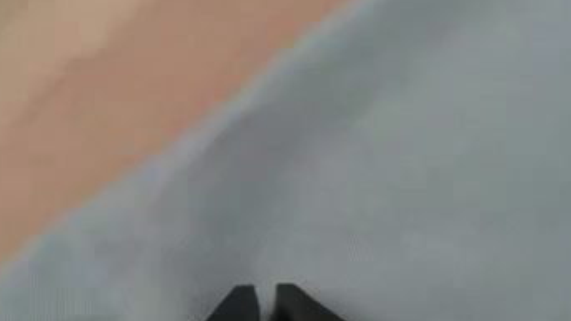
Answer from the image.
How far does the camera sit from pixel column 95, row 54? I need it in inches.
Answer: 6.0 inches.
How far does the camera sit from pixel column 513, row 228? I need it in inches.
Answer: 4.6 inches.
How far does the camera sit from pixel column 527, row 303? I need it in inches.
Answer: 4.4 inches.
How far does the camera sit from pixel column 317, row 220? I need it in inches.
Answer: 4.8 inches.
